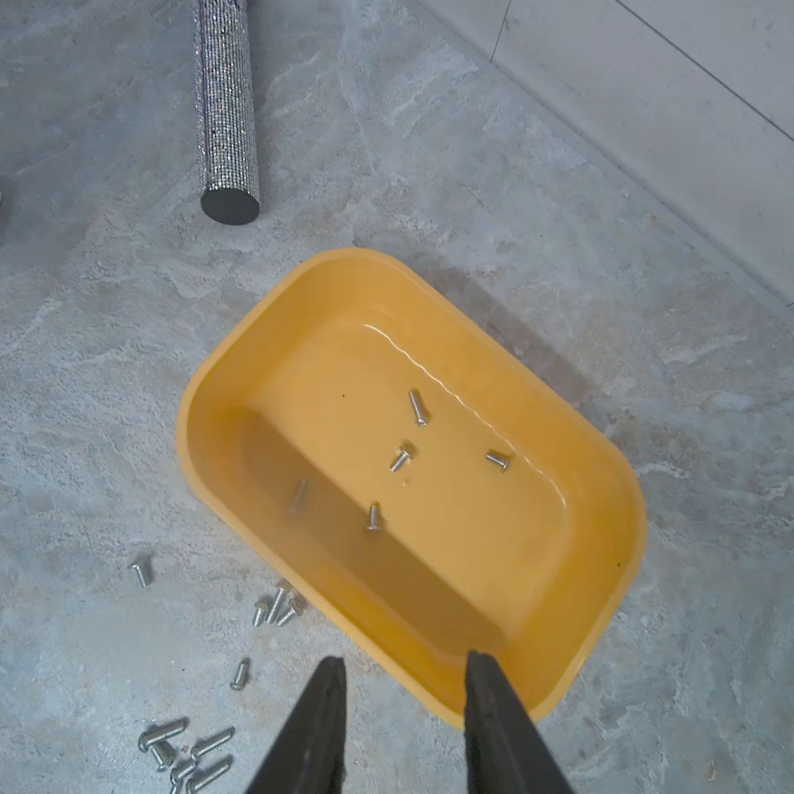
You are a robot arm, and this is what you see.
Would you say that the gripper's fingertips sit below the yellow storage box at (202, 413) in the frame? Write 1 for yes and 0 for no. 1.
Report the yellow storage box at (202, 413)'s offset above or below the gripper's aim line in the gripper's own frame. Shift 2.1 centimetres down.
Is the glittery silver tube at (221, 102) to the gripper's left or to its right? Should be left.
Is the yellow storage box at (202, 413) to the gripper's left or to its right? Should be left.
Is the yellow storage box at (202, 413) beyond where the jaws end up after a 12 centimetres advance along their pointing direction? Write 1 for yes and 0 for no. 1
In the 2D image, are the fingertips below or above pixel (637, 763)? In the 2D image, the fingertips are above pixel (637, 763).
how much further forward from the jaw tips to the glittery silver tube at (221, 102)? Around 30.1 centimetres forward.
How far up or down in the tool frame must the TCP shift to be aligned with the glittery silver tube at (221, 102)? Go 13.3 centimetres up.
